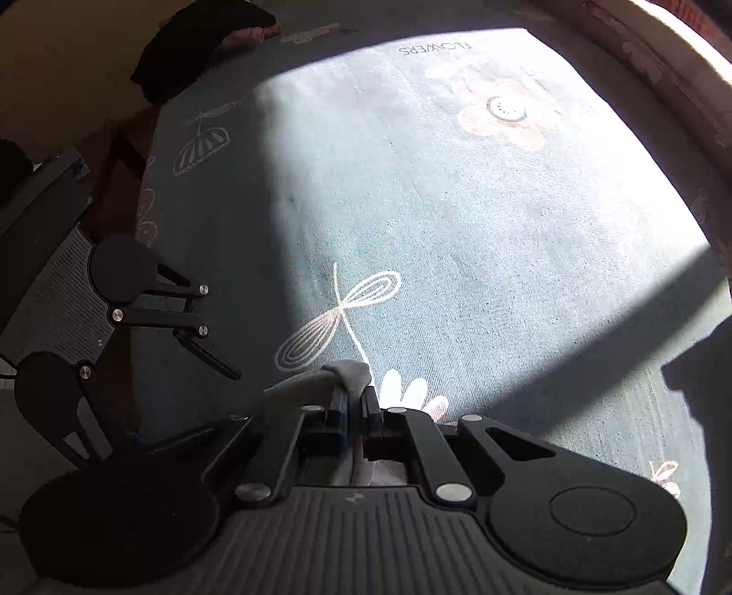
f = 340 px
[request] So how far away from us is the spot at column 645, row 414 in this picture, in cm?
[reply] 24.0 cm
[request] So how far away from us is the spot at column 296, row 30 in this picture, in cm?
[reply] 54.3 cm
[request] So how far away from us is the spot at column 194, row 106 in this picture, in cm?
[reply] 48.7 cm
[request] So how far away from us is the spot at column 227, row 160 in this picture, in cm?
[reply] 41.6 cm
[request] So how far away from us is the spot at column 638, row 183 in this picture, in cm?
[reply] 32.1 cm
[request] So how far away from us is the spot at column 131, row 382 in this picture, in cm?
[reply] 32.7 cm
